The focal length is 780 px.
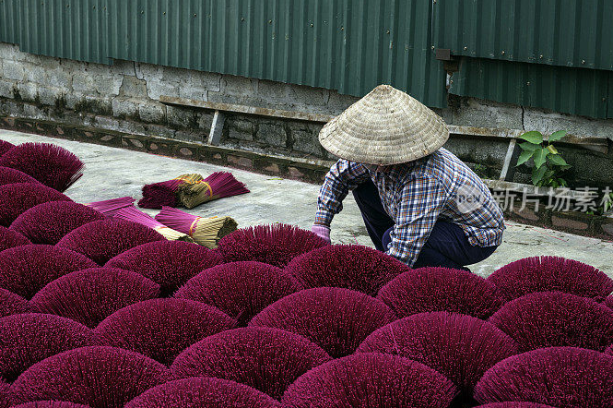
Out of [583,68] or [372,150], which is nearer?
[372,150]

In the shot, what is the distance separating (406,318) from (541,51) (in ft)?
12.1

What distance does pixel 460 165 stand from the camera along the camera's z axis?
115 inches

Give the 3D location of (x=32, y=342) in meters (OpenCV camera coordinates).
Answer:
(-0.43, 0.22, 1.22)

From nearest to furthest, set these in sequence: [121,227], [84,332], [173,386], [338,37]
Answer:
[173,386] → [84,332] → [121,227] → [338,37]

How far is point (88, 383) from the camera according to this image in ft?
3.65

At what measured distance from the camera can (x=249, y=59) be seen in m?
6.25

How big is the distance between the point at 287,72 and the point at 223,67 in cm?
68

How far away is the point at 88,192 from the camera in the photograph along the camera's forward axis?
209 inches

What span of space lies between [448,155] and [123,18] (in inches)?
192

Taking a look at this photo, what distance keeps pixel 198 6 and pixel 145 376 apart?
5712 mm

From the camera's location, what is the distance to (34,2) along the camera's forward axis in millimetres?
7762

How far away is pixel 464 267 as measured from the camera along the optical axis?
3200mm

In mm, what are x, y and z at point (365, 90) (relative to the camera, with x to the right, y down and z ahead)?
(420, -805, 5593)

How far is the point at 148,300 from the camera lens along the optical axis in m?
1.39

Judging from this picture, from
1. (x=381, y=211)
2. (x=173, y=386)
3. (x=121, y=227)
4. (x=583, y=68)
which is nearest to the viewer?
(x=173, y=386)

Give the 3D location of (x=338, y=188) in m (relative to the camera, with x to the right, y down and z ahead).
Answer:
(0.12, -0.06, 3.04)

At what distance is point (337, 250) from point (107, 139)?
5792 mm

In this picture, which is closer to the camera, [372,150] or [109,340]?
[109,340]

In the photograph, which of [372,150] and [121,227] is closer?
[121,227]

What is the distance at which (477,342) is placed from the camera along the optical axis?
4.13ft

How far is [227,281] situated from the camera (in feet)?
4.96

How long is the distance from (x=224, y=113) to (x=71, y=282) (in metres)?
5.21
